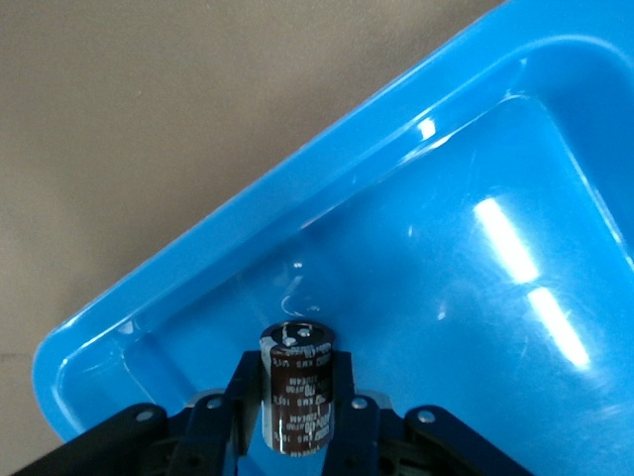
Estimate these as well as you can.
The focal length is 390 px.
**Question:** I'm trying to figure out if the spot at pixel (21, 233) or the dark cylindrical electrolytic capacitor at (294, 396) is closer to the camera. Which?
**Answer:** dark cylindrical electrolytic capacitor at (294, 396)

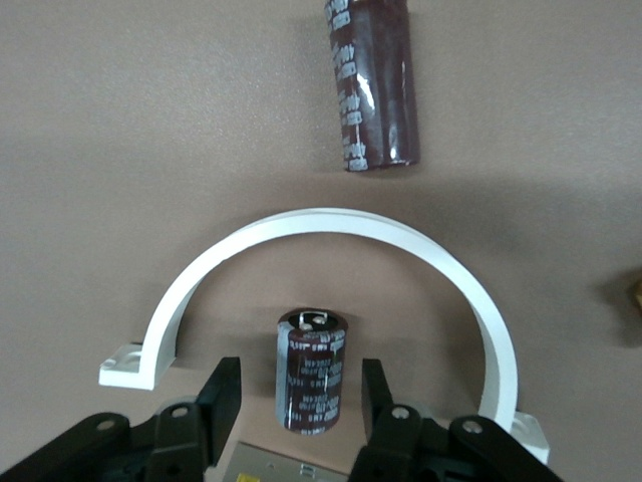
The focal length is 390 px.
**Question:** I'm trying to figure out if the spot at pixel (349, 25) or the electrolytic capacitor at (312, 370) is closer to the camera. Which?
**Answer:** spot at pixel (349, 25)

